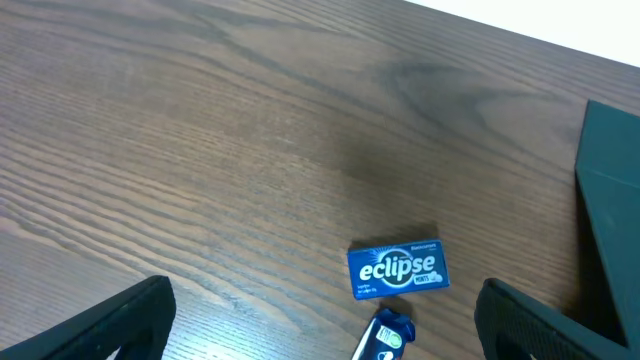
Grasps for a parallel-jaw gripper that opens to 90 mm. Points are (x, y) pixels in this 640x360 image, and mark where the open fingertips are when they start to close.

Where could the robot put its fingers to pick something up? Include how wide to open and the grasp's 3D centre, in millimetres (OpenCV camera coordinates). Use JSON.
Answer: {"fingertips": [[401, 230], [411, 305]], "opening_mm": 62, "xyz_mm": [71, 73, 276]}

